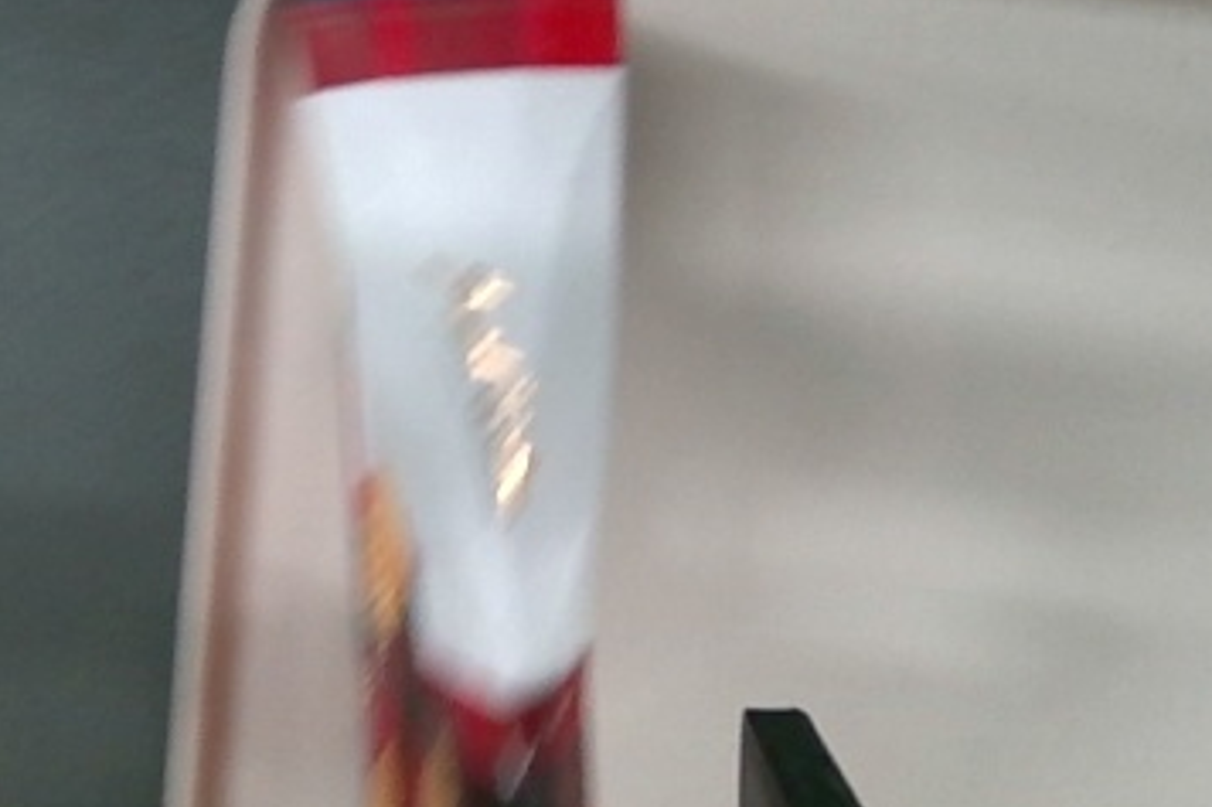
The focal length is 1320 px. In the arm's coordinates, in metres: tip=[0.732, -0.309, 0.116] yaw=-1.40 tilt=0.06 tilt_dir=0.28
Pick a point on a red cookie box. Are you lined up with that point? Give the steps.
Red cookie box: pixel (481, 389)
Where the gripper would land: (354, 668)
Error right in the picture: about 0.017 m
Error up in the picture: about 0.042 m
Picture right, in the arm's axes = (cos(yaw), sin(yaw)) = (cos(-1.40), sin(-1.40)) = (0.170, -0.985)
Picture up, in the arm's axes = (-sin(yaw), cos(yaw)) = (0.985, 0.170)
Move = error right * picture right + error up * picture up = 0.017 * (0.170, -0.985) + 0.042 * (0.985, 0.170) = (0.044, -0.010) m
Goal = tip + move = (0.732, -0.309) + (0.044, -0.010) = (0.776, -0.319) m
Distance to move = sqrt(0.044^2 + (-0.010)^2) = 0.045 m
Lined up (within 0.02 m)? 0.045 >= 0.02, so no
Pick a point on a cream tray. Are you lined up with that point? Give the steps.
Cream tray: pixel (1043, 492)
Where the gripper would land: (354, 668)
Error right in the picture: about 0.131 m
Error up in the picture: about 0.003 m
Picture right, in the arm's axes = (cos(yaw), sin(yaw)) = (cos(-1.40), sin(-1.40)) = (0.170, -0.985)
Picture up, in the arm's axes = (-sin(yaw), cos(yaw)) = (0.985, 0.170)
Move = error right * picture right + error up * picture up = 0.131 * (0.170, -0.985) + 0.003 * (0.985, 0.170) = (0.025, -0.129) m
Goal = tip + move = (0.732, -0.309) + (0.025, -0.129) = (0.757, -0.438) m
Distance to move = sqrt(0.025^2 + (-0.129)^2) = 0.131 m
Lined up (within 0.02 m)? 0.131 >= 0.02, so no
